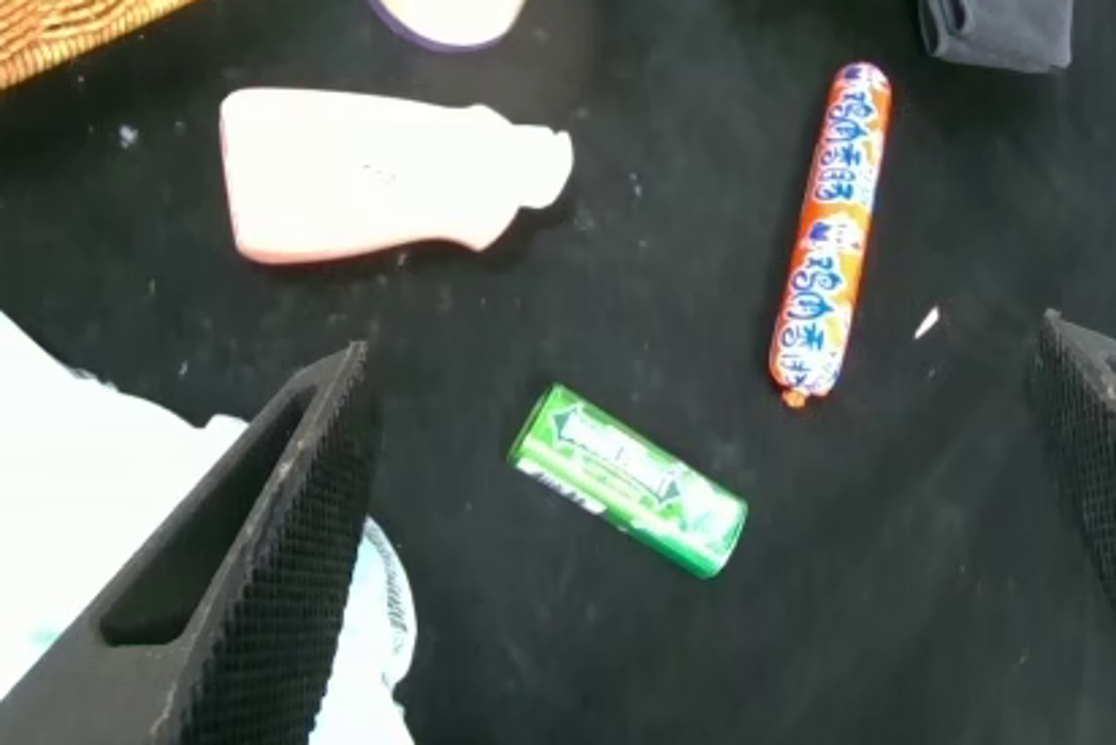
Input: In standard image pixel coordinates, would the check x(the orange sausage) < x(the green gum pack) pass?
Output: no
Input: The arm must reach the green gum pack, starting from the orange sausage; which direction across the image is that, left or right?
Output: left
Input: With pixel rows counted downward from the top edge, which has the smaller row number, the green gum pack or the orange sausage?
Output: the orange sausage
